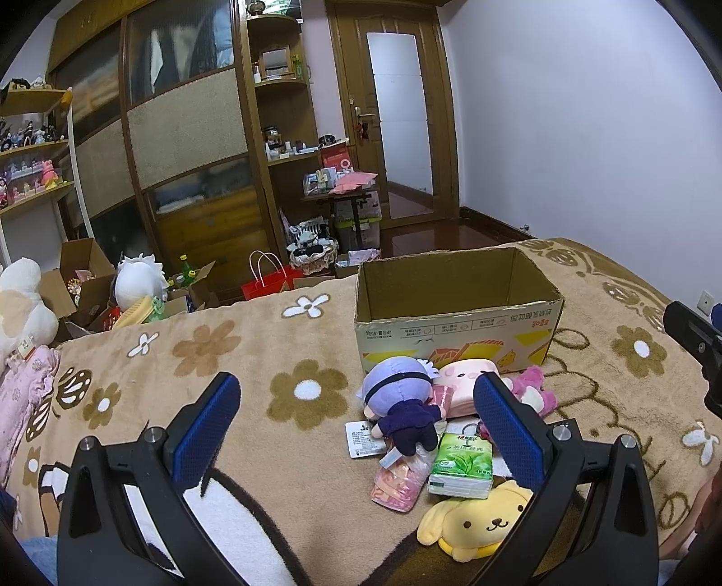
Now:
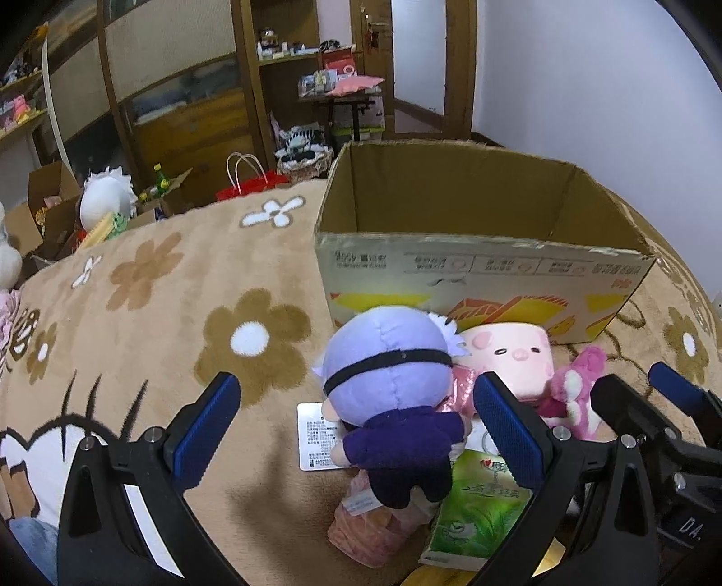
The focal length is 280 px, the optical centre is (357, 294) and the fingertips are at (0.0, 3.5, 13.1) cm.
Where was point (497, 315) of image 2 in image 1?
[458, 356]
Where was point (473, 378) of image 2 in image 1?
[446, 391]
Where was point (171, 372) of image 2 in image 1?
[248, 415]
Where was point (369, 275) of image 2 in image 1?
[383, 341]
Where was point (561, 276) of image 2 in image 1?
[490, 327]
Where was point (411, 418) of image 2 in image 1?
[410, 405]
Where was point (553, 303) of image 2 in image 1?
[492, 344]
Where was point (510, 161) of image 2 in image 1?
[468, 257]
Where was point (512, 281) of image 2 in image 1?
[460, 335]
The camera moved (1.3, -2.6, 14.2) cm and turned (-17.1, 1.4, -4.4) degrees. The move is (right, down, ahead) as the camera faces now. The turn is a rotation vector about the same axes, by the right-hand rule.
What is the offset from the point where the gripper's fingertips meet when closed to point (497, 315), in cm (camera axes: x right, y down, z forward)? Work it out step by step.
Match in image 1: (458, 356)
Lens distortion: small
Corrected for the turn = (458, 356) rotated by (17.1, -1.4, 4.4) degrees = (446, 278)
Disparity in x = 446 - 497 = -51 px
Pixels from centre = 446 - 357 = 89 px
Depth = (focal length × move right - pixels from centre × move ahead) / disparity = (280 × 1.3 - 89 × 14.2) / (-51) = (364 - 1263.8) / (-51) = -899.8 / (-51) = 17.6 cm
Right of the camera ≈ 9.7 cm
Down from the camera ≈ 1.5 cm
Offset = (right, down, depth) - fingertips = (9.7, 1.5, 17.6) - (0.0, 3.5, 13.1) = (9.7, -2.0, 4.5) cm
Between the fingers? no
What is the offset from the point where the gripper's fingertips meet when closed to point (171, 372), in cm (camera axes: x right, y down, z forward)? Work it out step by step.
Match in image 1: (248, 415)
Lens distortion: too large to triangulate
Estimated depth ≈ 20.7 cm
Right of the camera ≈ -17.0 cm
Down from the camera ≈ 7.2 cm
Offset = (right, down, depth) - fingertips = (-17.0, 7.2, 20.7) - (0.0, 3.5, 13.1) = (-17.0, 3.7, 7.6) cm
Between the fingers? no
